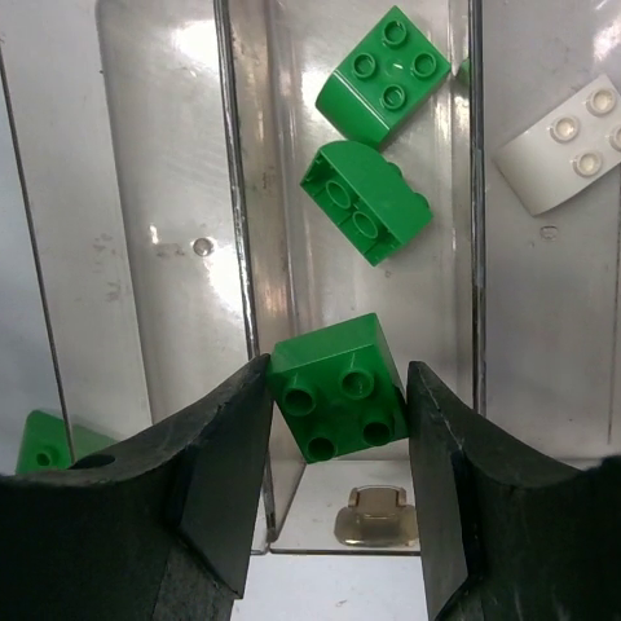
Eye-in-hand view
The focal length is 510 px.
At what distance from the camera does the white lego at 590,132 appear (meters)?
0.193 m
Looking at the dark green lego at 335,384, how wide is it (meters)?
0.032 m
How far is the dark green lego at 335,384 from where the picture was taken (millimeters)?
135 mm
